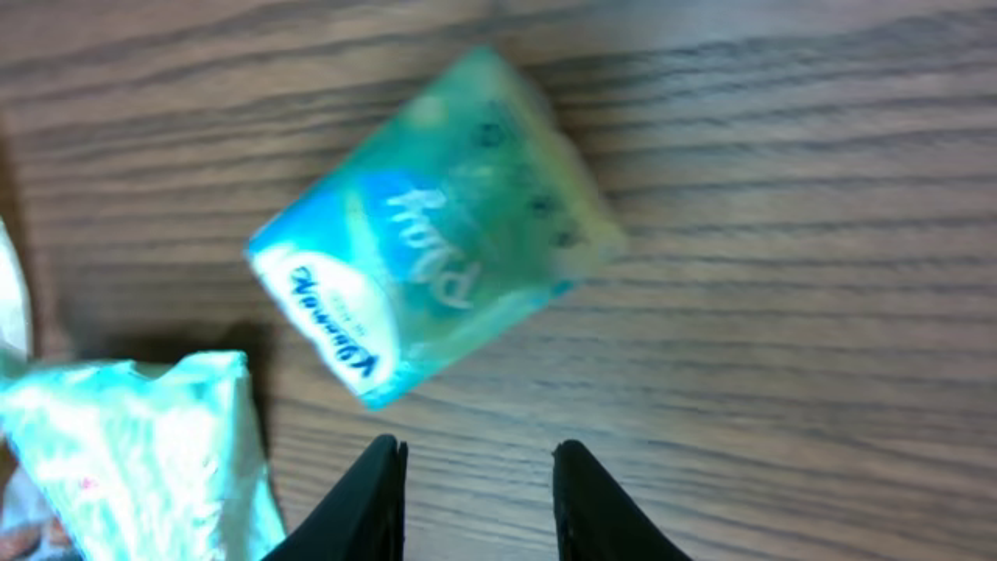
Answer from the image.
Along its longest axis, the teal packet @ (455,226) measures 73 mm.
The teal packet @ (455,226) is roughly 49 mm across.
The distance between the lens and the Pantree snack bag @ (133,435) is 136 mm.
